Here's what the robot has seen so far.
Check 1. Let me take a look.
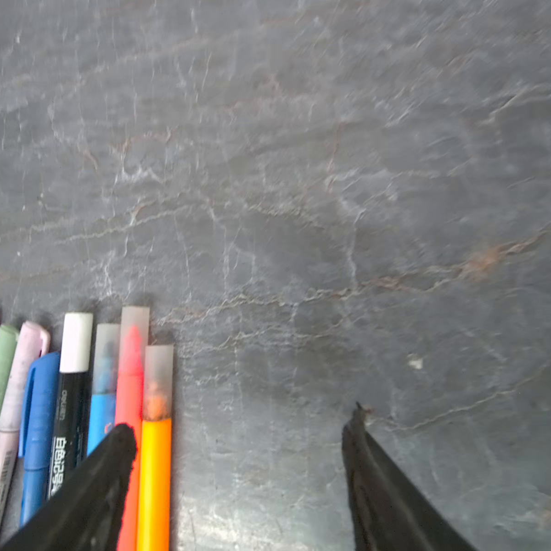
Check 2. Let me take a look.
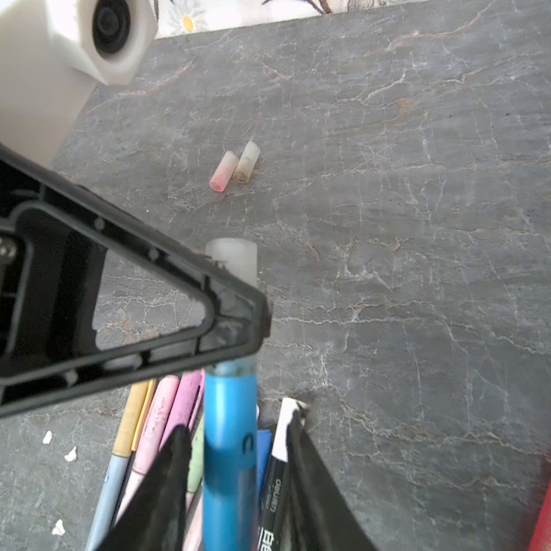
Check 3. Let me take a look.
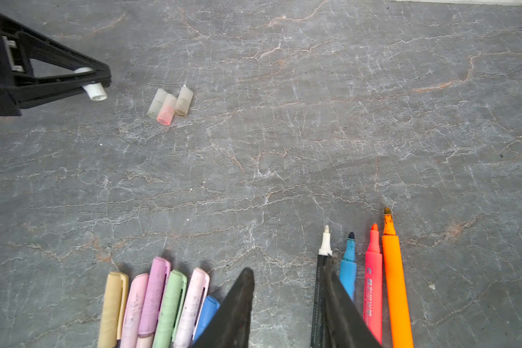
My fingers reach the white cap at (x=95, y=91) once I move 21.2 centimetres left, 5.9 centimetres up and 17.4 centimetres forward.
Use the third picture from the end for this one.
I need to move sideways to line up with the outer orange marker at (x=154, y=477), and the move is 3.9 centimetres left.
